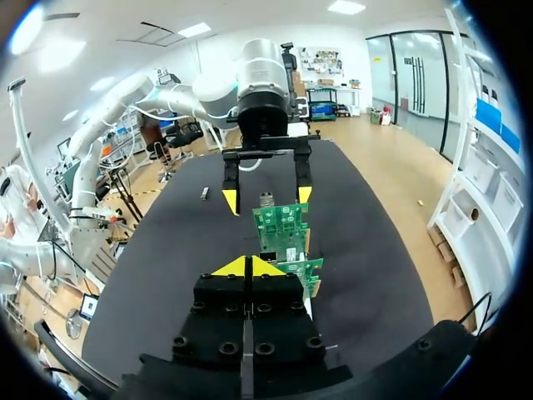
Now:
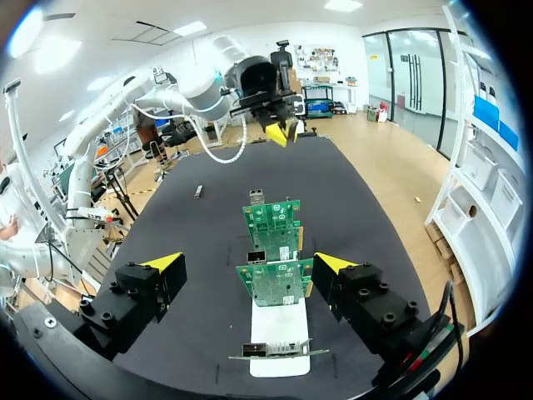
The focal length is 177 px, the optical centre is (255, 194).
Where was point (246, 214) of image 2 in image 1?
[255, 216]
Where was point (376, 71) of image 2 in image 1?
[380, 73]
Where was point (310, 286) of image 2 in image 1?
[317, 286]
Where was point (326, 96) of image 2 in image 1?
[329, 98]
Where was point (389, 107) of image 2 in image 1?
[392, 109]
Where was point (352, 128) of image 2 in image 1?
[356, 131]
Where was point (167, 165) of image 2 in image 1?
[171, 166]
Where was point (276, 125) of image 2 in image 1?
moved
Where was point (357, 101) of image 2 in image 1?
[361, 103]
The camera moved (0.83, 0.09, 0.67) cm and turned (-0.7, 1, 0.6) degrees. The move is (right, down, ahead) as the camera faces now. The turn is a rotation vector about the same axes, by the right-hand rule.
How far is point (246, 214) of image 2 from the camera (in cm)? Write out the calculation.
In image 1: (255, 216)
Lens distortion: small
Without the rotation = (255, 216) rotated by (0.7, -1, -0.6) degrees = (252, 214)
Parallax in x = 252 - 246 = 6 px, too small to triangulate
Depth ≈ 19.9 cm
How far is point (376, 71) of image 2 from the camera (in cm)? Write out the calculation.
In image 1: (380, 73)
Lens distortion: too large to triangulate
Depth ≈ 260.3 cm
